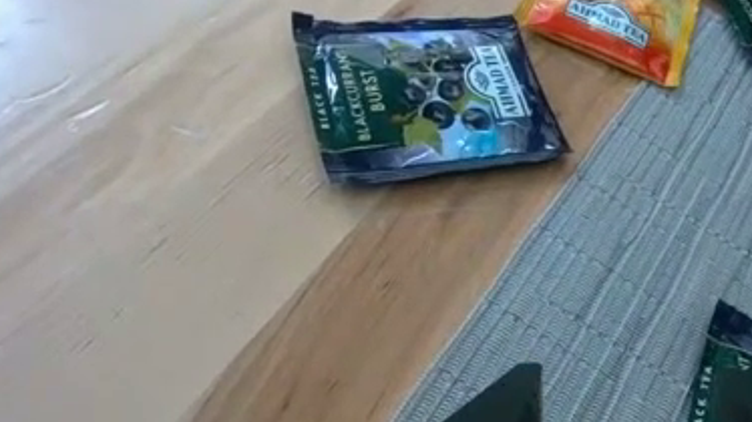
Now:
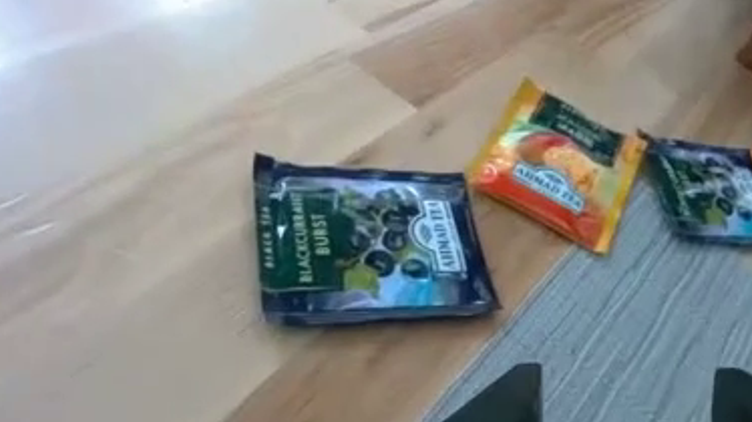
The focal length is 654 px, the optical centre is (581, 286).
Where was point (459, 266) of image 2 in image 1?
[522, 111]
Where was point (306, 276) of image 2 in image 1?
[365, 134]
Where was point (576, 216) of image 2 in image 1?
[641, 50]
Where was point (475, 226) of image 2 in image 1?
[534, 69]
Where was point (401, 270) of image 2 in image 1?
[461, 120]
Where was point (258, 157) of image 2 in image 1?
[296, 17]
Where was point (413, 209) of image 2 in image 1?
[465, 57]
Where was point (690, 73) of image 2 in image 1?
out of view
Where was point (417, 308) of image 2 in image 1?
[483, 158]
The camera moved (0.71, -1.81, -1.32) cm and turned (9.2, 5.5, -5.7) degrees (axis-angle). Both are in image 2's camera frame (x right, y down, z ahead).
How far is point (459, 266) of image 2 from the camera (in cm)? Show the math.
Match in image 1: (522, 111)
Lens distortion: small
With the camera's turn undone = (522, 111) rotated by (-9.2, -5.5, 5.7) degrees = (473, 210)
Disparity in y = 210 - 266 = -56 px
Pixels from centre = 210 - 286 = -76 px
Depth = (focal length · move down - pixels from centre · move ahead) / disparity = (654 · (-1.81) - (-76) · (-1.32)) / (-56) = (-1183.74 - 100.32) / (-56) = -1284.06 / (-56) = 22.9 cm
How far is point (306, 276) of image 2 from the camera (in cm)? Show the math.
Match in image 1: (365, 134)
Lens distortion: small
With the camera's turn undone = (365, 134) rotated by (-9.2, -5.5, 5.7) degrees = (311, 214)
Disparity in y = 214 - 276 = -62 px
Pixels from centre = 214 - 286 = -72 px
Depth = (focal length · move down - pixels from centre · move ahead) / disparity = (654 · (-1.81) - (-72) · (-1.32)) / (-62) = (-1183.74 - 95.04) / (-62) = -1278.78 / (-62) = 20.6 cm
